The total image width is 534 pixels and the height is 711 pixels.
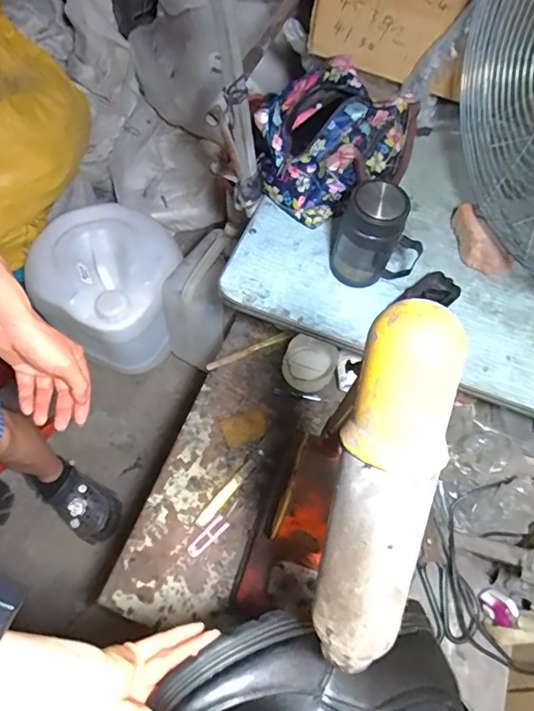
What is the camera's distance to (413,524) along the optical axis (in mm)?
283

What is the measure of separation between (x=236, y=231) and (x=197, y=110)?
434 millimetres

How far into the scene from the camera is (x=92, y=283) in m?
0.985

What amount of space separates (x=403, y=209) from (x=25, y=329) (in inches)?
17.34

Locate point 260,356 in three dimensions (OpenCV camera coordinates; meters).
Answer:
(-0.012, 0.001, 0.838)

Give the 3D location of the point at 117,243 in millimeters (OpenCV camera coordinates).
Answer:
(-317, -240, 997)

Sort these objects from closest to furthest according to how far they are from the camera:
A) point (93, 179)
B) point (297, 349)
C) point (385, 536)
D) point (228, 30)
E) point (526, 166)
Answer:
point (385, 536)
point (228, 30)
point (526, 166)
point (297, 349)
point (93, 179)

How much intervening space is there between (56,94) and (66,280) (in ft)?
1.267

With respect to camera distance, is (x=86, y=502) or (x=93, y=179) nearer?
(x=86, y=502)

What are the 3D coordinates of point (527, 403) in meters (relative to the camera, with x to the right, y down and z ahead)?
(0.344, 0.063, 0.612)

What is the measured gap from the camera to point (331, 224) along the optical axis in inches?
28.79

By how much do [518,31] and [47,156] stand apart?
0.829 metres

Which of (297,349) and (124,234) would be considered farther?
(124,234)

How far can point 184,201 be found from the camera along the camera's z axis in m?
1.326

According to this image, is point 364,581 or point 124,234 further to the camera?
point 124,234

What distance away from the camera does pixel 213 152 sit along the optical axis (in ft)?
4.257

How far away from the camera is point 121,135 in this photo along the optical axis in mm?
1341

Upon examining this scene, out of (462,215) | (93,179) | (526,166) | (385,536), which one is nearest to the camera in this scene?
(385,536)

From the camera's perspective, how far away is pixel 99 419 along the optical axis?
46.40 inches

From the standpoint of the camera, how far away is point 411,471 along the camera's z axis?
26.9 centimetres

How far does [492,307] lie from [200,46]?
0.951 meters

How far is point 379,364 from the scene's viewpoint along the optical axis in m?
0.263

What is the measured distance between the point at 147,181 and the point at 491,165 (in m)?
0.948
